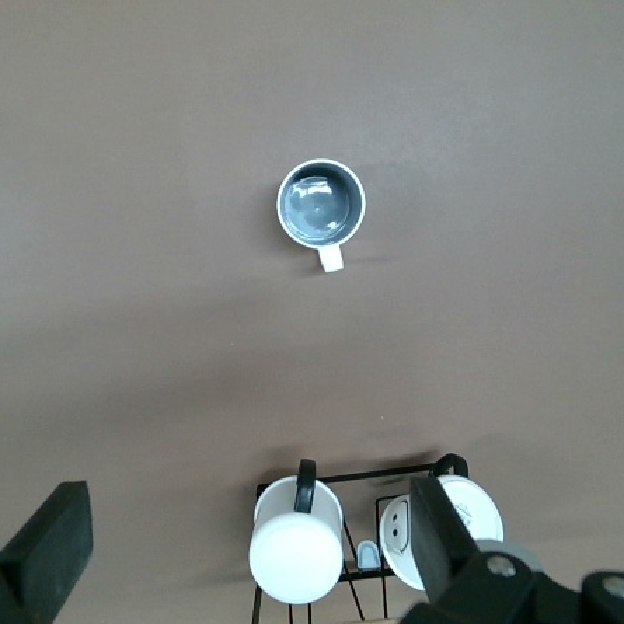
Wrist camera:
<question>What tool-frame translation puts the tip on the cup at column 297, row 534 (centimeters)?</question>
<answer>right: 2 cm; down: 20 cm; forward: 31 cm</answer>
